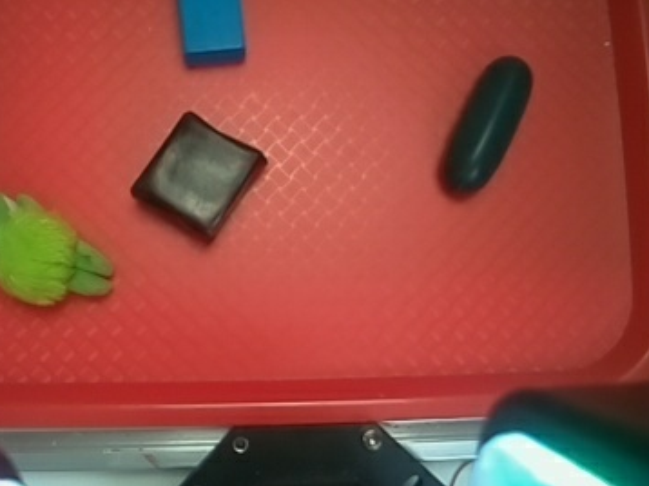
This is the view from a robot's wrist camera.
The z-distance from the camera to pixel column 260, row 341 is 27.6 centimeters.
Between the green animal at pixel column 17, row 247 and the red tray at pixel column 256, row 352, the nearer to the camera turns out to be the green animal.
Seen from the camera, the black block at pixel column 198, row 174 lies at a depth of 26.0 centimeters.
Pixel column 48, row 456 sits 25.8 centimeters from the camera.
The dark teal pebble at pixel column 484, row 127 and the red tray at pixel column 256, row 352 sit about 14.7 centimeters from each other.
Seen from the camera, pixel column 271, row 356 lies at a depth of 27.6 centimeters.
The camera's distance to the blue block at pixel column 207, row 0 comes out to 27.7 centimeters.
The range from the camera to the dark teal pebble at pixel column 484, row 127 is 28.2 centimeters.
